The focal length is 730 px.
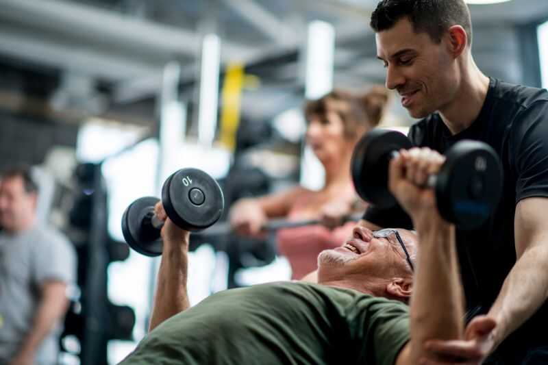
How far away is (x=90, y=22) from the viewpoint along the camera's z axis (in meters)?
5.45

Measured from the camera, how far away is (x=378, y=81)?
7121mm

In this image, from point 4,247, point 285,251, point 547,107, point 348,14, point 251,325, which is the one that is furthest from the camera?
point 348,14

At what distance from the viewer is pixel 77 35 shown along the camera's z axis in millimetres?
5668

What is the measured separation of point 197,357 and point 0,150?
6476 mm

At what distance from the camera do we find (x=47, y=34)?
5789 millimetres

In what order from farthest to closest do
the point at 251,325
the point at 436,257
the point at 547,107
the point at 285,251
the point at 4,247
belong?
the point at 4,247, the point at 285,251, the point at 547,107, the point at 251,325, the point at 436,257

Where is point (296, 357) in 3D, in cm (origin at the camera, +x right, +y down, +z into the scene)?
(4, 32, 134)

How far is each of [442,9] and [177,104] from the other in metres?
3.51

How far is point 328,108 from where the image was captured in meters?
2.98

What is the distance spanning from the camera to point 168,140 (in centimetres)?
437

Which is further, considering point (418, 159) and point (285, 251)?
point (285, 251)

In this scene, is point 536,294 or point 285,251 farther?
point 285,251

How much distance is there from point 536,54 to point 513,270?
2514 millimetres

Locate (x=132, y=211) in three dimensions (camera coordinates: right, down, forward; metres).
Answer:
(-0.37, 0.08, 1.91)

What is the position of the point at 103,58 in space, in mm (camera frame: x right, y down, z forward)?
(-1518, -1101, 6457)

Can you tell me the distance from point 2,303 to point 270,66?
197cm

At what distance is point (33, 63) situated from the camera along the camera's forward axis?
24.3 ft

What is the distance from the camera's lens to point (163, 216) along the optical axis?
1.85 meters

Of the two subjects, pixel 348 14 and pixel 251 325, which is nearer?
pixel 251 325

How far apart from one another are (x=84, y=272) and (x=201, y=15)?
320cm

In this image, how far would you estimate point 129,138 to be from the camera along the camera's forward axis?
26.8 feet

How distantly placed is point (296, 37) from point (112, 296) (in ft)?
8.79
